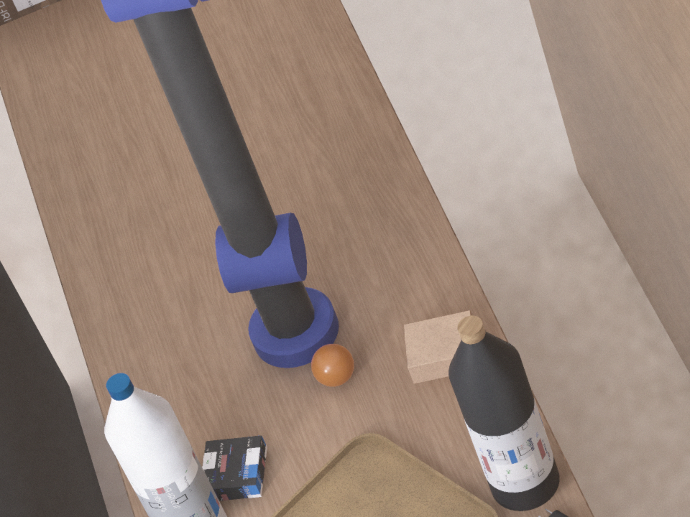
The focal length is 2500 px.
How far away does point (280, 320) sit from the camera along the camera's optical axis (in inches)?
130.32

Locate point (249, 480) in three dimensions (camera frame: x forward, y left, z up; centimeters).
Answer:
(320.4, 12.2, -28.5)

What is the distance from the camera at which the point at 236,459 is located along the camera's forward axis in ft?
10.607

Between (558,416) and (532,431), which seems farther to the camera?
(558,416)

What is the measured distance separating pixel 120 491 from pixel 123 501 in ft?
0.080

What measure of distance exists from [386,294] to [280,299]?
0.588 ft

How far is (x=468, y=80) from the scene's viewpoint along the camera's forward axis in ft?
15.978

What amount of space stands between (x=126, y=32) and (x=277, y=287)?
788mm

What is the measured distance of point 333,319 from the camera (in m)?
3.349

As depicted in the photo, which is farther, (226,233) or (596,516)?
(596,516)

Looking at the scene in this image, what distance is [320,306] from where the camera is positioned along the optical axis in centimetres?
336.2

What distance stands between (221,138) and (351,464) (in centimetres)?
46.2

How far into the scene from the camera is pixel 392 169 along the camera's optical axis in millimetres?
3547

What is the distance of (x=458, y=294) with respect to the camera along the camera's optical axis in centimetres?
335.7

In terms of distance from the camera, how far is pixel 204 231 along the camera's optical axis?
3.564 metres

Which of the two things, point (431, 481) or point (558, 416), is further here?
point (558, 416)

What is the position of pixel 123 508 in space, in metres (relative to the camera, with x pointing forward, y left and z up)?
(4.383, 0.388, -0.438)

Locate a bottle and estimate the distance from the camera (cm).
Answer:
(502,418), 295.9 cm
